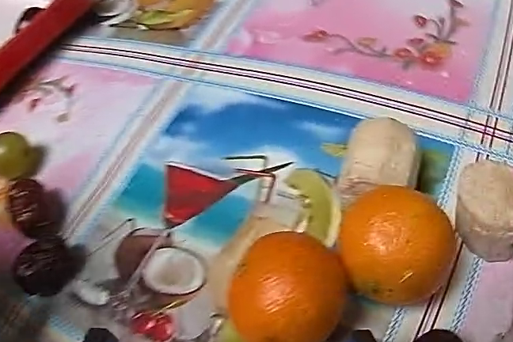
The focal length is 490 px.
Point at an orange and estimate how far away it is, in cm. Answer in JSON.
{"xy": [286, 292], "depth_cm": 13.2}
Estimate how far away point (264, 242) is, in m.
0.145
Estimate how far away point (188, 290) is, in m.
0.174
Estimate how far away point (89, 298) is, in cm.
18.4
